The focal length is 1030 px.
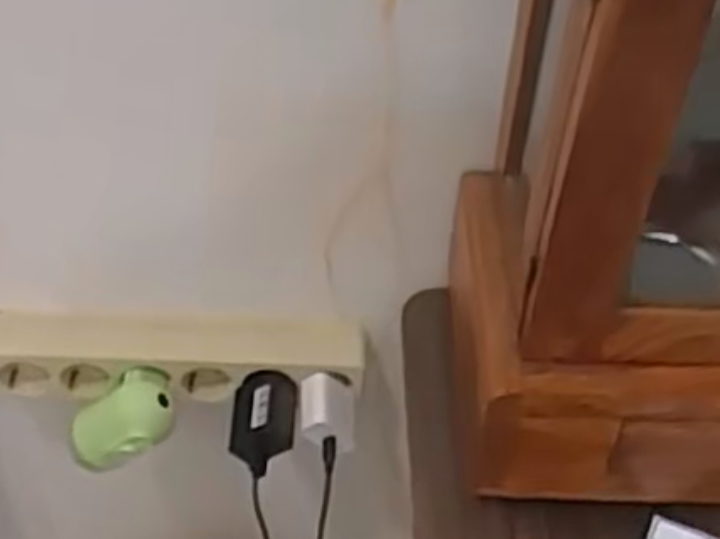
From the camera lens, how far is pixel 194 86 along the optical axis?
64.4 cm

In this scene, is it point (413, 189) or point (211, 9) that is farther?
point (413, 189)

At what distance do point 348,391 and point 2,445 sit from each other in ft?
1.04

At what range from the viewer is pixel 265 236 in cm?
74.6

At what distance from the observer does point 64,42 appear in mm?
613

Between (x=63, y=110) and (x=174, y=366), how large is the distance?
0.20 m

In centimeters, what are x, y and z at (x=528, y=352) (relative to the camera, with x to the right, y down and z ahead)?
(8.8, 4.3, 53.8)

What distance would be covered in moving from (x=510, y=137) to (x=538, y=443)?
181 millimetres

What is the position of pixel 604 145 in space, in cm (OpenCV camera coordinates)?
(10.4, -5.3, 43.9)

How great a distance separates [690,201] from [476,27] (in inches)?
11.73

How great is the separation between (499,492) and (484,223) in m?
0.17

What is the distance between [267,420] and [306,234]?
0.445 ft

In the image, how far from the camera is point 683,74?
40.0cm

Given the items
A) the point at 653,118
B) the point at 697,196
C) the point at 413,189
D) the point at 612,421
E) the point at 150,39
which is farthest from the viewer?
the point at 697,196

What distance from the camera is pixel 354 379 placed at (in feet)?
2.52

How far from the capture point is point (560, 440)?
1.835ft

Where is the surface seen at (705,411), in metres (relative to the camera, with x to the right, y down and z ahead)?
(0.180, 0.074, 0.541)

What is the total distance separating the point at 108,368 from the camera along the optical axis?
29.82 inches

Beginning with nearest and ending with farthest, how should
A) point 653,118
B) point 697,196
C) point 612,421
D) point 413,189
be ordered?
point 653,118
point 612,421
point 413,189
point 697,196

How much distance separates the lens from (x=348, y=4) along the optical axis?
57.4 centimetres

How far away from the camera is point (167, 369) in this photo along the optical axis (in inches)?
29.70

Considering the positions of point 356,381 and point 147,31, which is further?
point 356,381

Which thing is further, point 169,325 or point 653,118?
point 169,325
